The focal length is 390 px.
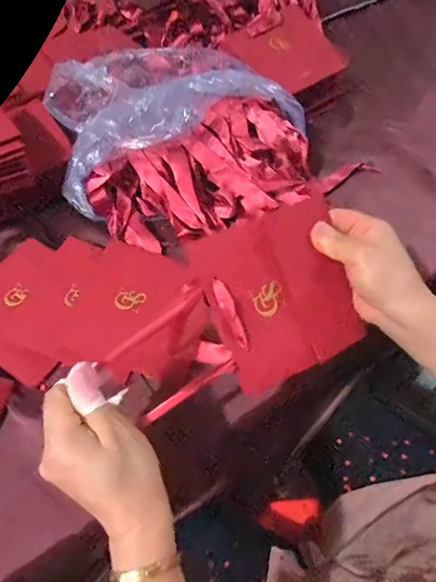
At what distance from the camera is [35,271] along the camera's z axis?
0.46 m

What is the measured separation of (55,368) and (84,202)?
0.700ft

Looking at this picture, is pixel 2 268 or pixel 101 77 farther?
pixel 101 77

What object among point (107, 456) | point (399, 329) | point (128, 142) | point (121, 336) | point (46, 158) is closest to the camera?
point (107, 456)

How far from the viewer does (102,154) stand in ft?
1.57

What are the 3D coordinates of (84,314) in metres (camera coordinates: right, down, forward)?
(-0.146, 0.026, 0.429)

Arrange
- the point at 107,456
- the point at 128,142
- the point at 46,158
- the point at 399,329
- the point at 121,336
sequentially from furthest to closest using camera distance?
1. the point at 46,158
2. the point at 128,142
3. the point at 121,336
4. the point at 399,329
5. the point at 107,456

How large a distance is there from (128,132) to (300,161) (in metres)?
0.23

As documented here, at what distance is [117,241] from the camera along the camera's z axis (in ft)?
1.57

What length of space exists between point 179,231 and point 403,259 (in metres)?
0.27

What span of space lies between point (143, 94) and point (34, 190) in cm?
19.0

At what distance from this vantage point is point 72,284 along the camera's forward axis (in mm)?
444

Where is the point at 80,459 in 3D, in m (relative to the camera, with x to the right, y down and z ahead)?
(-0.089, 0.109, 0.254)

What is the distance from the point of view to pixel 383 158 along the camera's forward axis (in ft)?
1.85

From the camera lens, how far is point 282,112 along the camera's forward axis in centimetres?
53.5

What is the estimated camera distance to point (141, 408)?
1.291ft

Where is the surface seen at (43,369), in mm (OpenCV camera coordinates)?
(-181, 81, 409)

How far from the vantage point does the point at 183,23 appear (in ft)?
2.13

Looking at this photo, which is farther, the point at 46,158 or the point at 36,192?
the point at 46,158

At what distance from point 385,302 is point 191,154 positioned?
307 mm

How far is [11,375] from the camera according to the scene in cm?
40.3

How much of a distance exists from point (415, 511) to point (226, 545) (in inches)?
9.00

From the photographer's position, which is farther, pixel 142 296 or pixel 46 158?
pixel 46 158
